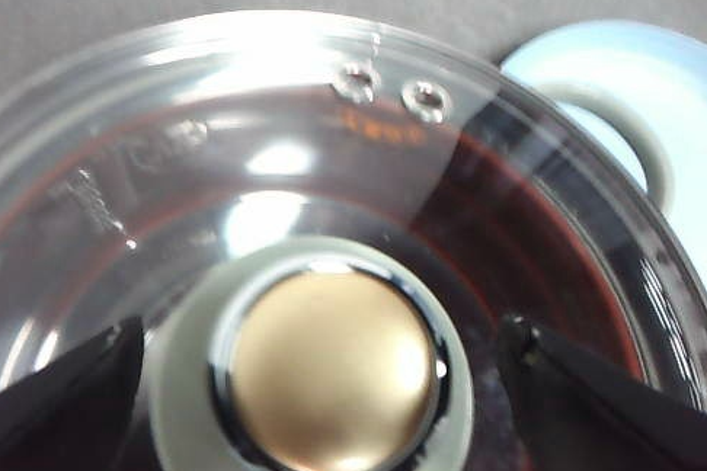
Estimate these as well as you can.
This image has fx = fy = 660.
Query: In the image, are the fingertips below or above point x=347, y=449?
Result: above
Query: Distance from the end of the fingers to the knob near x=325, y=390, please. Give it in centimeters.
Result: 2.2 centimetres
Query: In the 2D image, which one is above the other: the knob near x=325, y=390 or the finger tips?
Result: the finger tips
